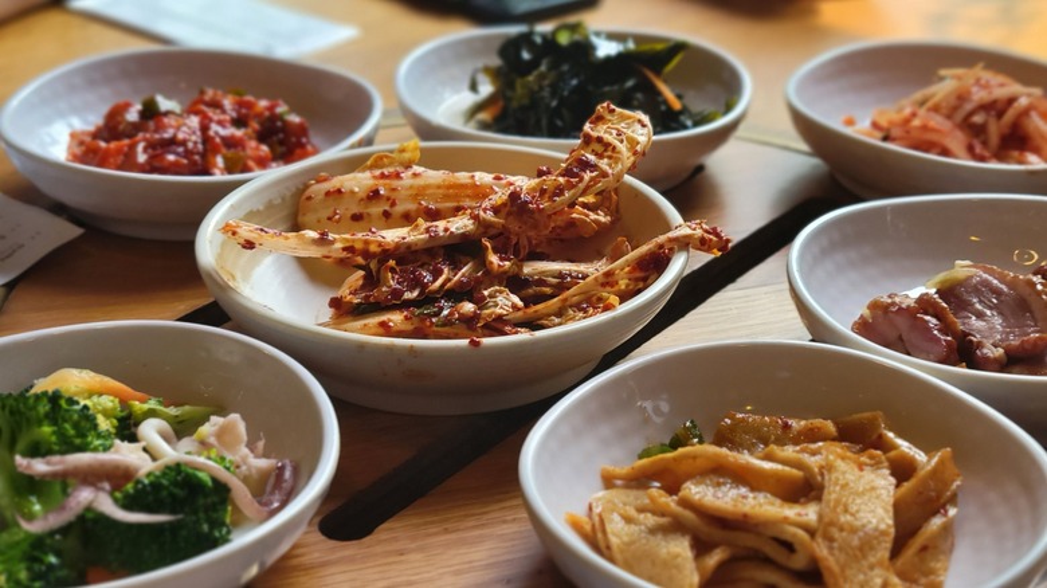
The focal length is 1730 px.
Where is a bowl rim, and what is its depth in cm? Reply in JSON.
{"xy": [411, 343], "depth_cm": 42.4}
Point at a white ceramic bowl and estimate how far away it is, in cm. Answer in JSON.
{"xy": [393, 360], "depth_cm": 42.8}
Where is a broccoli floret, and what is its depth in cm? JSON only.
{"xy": [163, 536], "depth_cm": 37.1}
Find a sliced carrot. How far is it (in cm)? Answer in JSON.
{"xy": [87, 385], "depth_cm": 41.7}
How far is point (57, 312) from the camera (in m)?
0.505
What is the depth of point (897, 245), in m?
0.528
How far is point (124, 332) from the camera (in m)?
0.432
